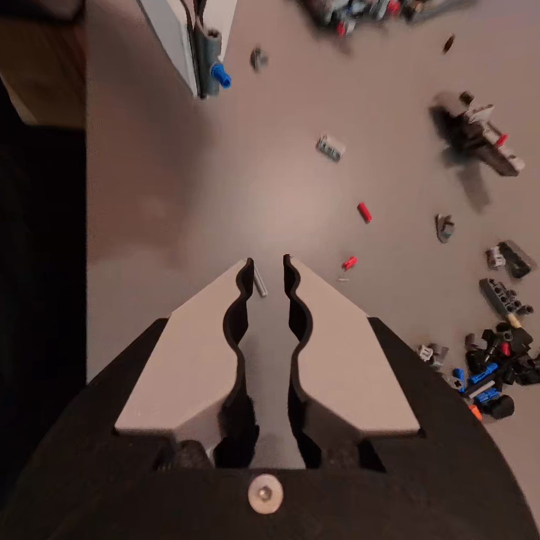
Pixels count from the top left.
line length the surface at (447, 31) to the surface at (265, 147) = 24 cm
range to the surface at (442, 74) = 30 cm
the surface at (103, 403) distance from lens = 7 cm
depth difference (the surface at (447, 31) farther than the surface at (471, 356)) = 11 cm
